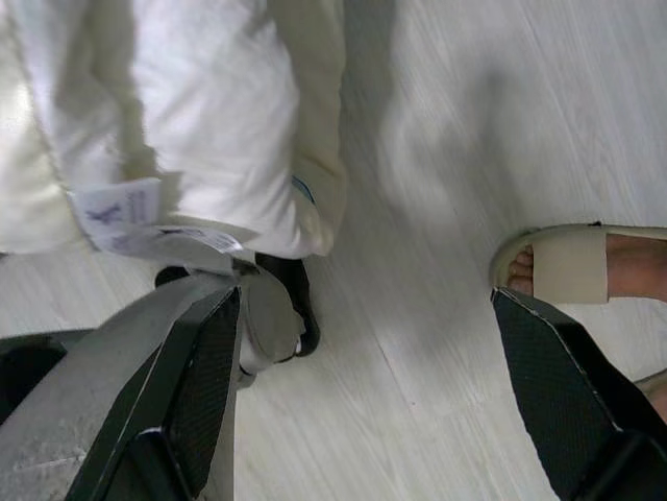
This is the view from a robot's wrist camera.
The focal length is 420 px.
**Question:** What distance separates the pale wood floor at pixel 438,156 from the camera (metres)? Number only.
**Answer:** 0.540

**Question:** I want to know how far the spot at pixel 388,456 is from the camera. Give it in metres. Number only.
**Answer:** 0.612

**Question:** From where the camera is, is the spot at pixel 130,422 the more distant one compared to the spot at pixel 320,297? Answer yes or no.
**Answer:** no

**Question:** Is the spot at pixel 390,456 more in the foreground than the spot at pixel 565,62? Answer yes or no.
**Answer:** no

